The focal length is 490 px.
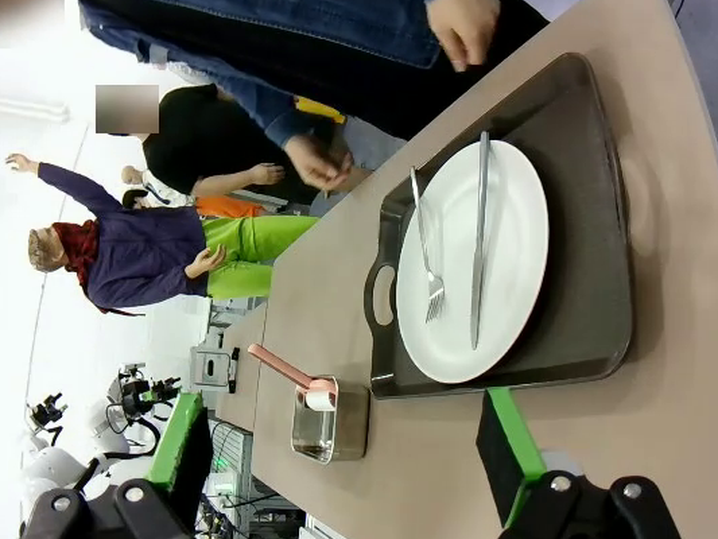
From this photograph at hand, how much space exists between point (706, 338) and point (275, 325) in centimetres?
107.1

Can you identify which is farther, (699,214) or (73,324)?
(73,324)

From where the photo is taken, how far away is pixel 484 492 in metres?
0.431

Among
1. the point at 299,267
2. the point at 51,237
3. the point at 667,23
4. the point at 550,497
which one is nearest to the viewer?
the point at 550,497

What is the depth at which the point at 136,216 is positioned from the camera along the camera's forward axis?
6.764ft

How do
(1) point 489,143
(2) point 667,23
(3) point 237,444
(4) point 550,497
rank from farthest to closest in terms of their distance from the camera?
(3) point 237,444
(1) point 489,143
(2) point 667,23
(4) point 550,497

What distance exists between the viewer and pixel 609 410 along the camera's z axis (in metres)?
0.327

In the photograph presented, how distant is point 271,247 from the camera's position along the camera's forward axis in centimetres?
230.2

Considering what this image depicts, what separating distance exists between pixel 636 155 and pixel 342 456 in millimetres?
527

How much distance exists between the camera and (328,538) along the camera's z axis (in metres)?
1.009

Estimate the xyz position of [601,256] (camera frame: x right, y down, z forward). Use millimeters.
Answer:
(195, -11, 360)

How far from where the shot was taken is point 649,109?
1.097ft

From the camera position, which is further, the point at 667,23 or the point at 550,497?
the point at 667,23

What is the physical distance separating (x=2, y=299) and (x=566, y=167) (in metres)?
5.042

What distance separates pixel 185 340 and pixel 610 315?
15.762 ft

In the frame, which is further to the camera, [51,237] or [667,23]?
[51,237]

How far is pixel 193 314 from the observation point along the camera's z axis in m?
4.794

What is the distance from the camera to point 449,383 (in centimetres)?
50.8

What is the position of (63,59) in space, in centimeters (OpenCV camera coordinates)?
(-297.5, -212.8, 399.5)

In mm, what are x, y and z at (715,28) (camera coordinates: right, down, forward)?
(977, -659, 961)

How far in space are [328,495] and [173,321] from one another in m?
4.352

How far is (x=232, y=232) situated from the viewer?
222.9cm

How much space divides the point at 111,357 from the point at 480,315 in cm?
466.7
